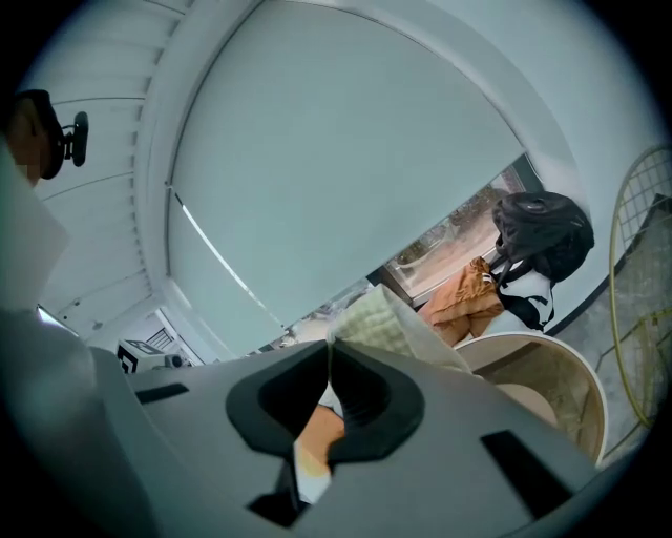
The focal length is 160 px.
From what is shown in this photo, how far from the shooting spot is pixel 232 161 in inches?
29.52

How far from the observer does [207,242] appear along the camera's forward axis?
44.94 inches

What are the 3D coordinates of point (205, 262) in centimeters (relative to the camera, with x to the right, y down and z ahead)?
(-121.6, -3.4, 128.4)

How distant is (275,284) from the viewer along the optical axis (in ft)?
3.363

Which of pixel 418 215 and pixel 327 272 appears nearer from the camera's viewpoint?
pixel 418 215

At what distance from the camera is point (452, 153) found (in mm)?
434

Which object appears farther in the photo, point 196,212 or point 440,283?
point 196,212

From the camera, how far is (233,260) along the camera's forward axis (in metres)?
1.092

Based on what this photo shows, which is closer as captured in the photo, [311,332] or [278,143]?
[278,143]

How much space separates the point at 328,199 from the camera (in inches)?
26.62

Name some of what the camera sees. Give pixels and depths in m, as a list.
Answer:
- cream cloth (383,322): 0.097 m

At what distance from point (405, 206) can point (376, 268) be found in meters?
0.303

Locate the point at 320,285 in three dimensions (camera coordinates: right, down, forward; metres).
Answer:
(-0.068, 0.110, 0.892)

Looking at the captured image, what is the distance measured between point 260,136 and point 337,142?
423 mm

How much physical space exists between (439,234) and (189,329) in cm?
352.7

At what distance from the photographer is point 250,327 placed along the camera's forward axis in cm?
144.7

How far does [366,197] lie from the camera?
0.617 metres

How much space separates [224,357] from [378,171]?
2988mm
